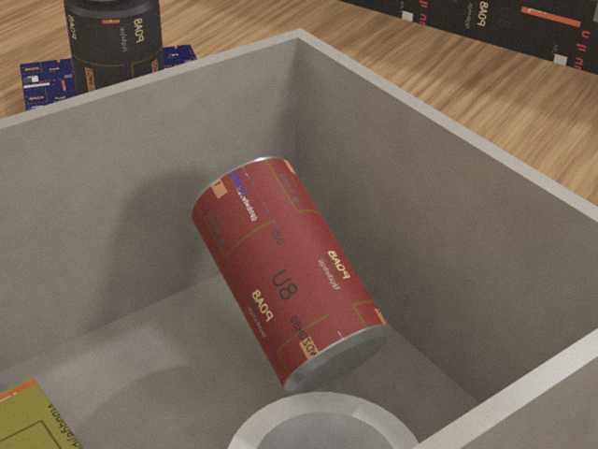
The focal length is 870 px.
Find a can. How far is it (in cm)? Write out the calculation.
Pixel: (288, 274)
Endpoints: (232, 165), (345, 374)
Apparent span = sqrt((345 - 232)^2 + (374 - 165)^2) = 238 px
Real span: about 13.2 cm
Depth = focal length * real span / apparent span = 870 * 13.2 / 238 = 48.3 cm
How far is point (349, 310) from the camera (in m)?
0.45
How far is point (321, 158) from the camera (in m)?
0.58
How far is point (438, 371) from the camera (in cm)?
55.6
